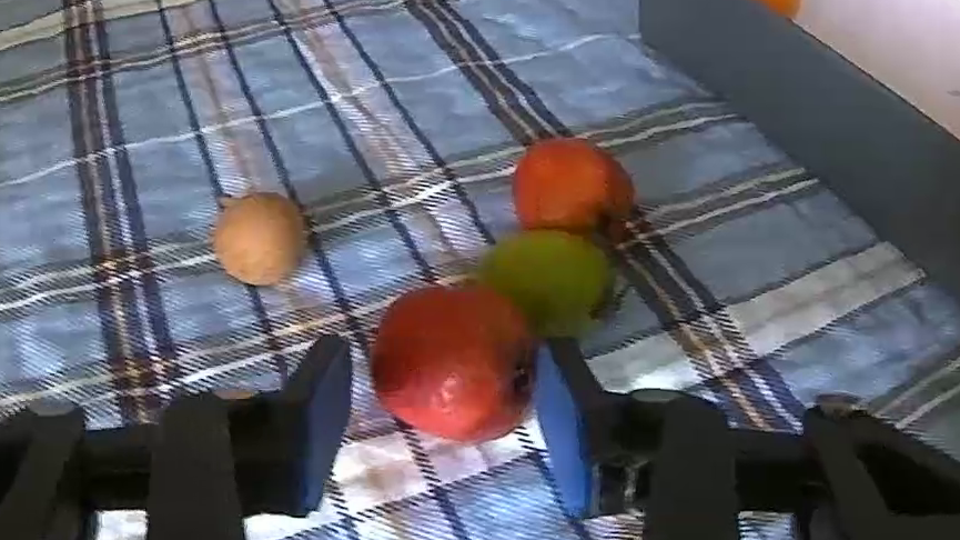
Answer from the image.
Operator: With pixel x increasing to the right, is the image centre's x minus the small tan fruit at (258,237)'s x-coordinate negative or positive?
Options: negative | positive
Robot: positive
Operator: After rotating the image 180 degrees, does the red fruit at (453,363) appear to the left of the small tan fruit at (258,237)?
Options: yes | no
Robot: yes
